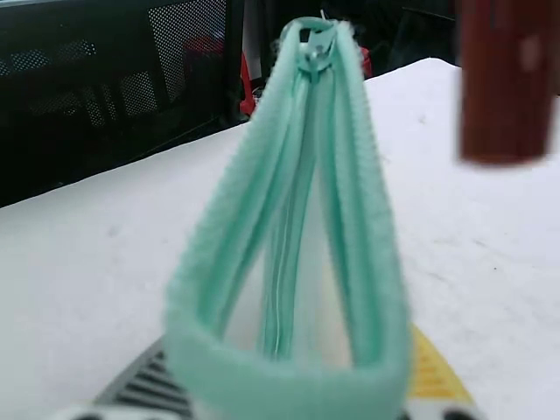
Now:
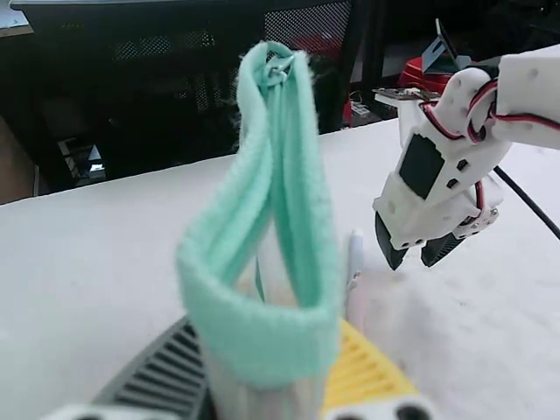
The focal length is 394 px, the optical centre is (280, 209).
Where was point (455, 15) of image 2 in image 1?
[338, 4]
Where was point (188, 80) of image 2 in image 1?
[75, 95]
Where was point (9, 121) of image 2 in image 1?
out of view
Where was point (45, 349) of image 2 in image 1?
out of view
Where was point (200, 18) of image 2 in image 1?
[76, 27]
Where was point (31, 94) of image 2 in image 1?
out of view
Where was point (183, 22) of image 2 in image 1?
[57, 33]
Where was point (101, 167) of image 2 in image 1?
out of view
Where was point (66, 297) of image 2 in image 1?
out of view
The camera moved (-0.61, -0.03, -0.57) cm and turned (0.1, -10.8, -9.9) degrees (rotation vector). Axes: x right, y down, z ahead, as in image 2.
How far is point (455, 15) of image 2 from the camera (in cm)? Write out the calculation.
Same point in image 1: (338, 4)
Lens distortion: small
With the camera's turn undone = (338, 4) rotated by (-0.1, 10.8, 9.9) degrees = (454, 14)
Disparity in x = 454 - 455 = -1 px, too small to triangulate
Depth ≈ 203.0 cm
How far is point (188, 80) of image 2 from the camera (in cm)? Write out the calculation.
Same point in image 1: (75, 95)
Lens distortion: small
With the camera's turn undone = (75, 95) rotated by (-0.1, 10.8, 9.9) degrees = (182, 79)
Disparity in x = 182 - 188 = -6 px, too small to triangulate
Depth ≈ 55.9 cm
